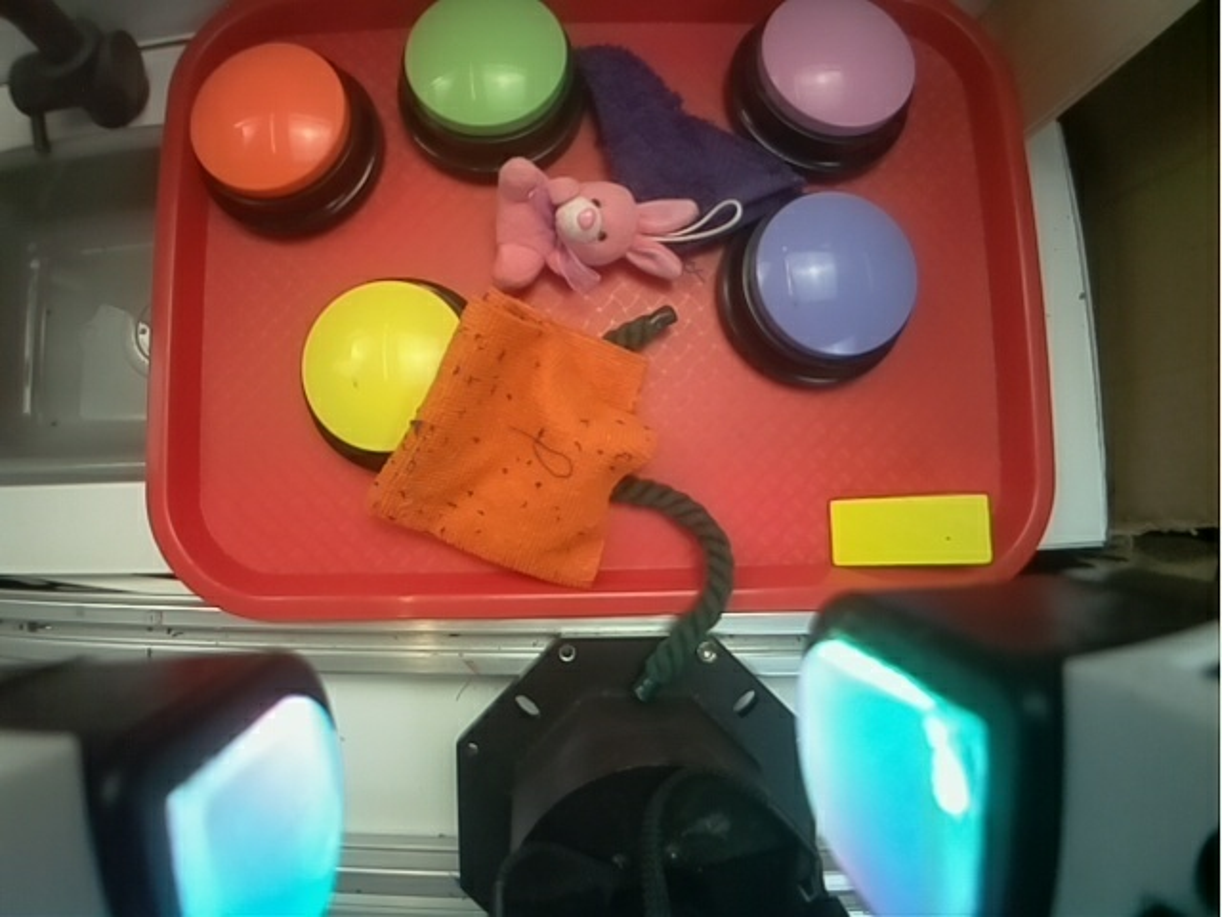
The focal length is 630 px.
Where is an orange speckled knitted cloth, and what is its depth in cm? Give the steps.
Position in the image: (516, 438)
Edge pixels: (472, 555), (575, 329)
Apparent size = √((575 - 472)² + (555 - 329)²) = 248 px
Actual size ≈ 10.5 cm
Distance = focal length × actual size / apparent size = 630 × 10.5 / 248 = 26.7 cm
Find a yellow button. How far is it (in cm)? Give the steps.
Position in the image: (379, 352)
Edge pixels: (328, 442), (408, 281)
Apparent size = √((408 - 328)² + (442 - 281)²) = 180 px
Actual size ≈ 7.4 cm
Distance = focal length × actual size / apparent size = 630 × 7.4 / 180 = 25.9 cm
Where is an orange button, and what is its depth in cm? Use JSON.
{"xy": [270, 119], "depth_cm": 25.7}
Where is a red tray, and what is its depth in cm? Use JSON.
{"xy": [231, 516], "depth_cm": 28.1}
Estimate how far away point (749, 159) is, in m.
0.264
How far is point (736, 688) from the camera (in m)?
0.259
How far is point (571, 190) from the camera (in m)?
0.253
